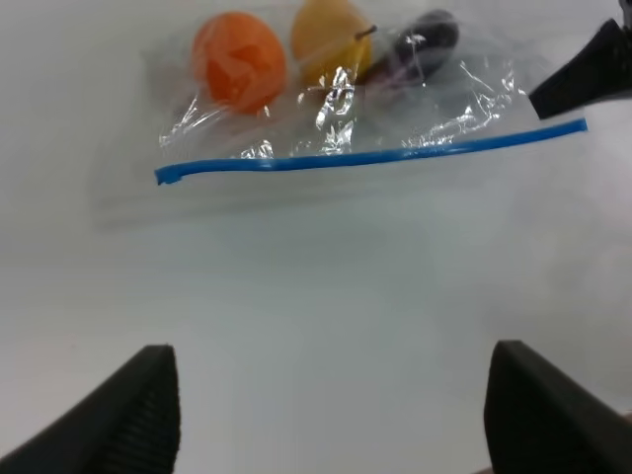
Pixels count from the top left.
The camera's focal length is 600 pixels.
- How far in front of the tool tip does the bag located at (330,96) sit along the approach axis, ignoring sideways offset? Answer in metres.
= 0.393
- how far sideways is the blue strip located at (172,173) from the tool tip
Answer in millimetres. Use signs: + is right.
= -98
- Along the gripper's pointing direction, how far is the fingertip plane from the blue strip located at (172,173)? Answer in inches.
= 10.7
